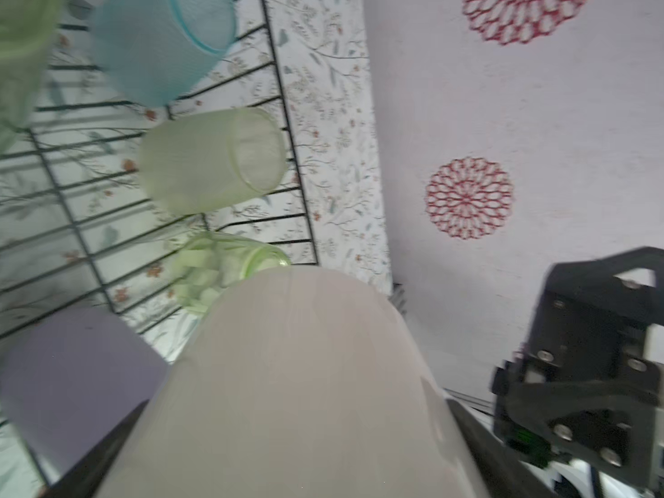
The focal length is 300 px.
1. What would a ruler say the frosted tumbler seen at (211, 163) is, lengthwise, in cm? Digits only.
12.4
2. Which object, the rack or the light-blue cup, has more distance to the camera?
rack
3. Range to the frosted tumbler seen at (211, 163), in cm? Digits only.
21.3
